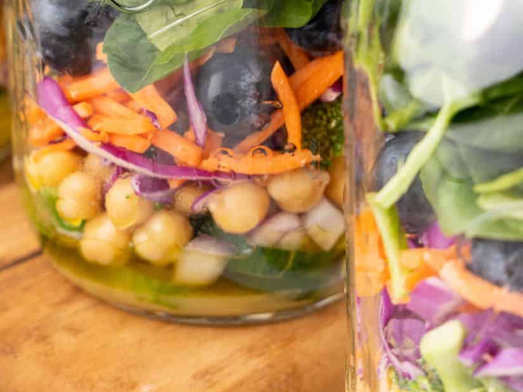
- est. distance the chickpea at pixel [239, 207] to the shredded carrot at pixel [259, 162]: 1.1 centimetres.
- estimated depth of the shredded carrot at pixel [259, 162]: 45.6 centimetres.
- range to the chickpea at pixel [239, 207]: 45.7 centimetres.
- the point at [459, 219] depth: 38.4 centimetres.
